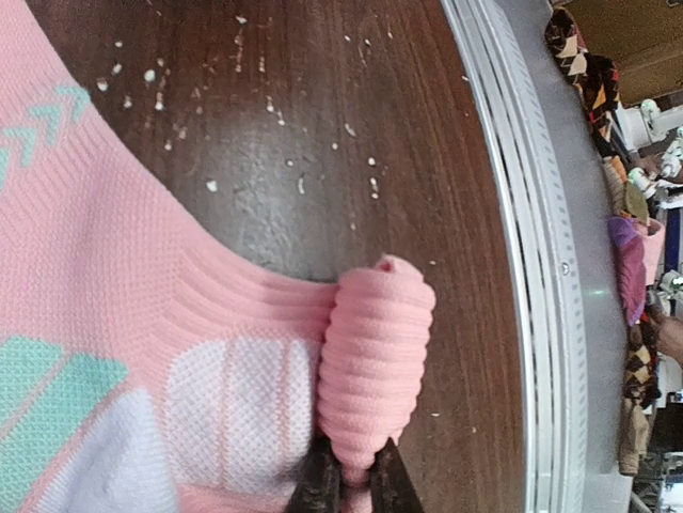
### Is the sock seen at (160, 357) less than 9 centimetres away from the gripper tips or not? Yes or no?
yes

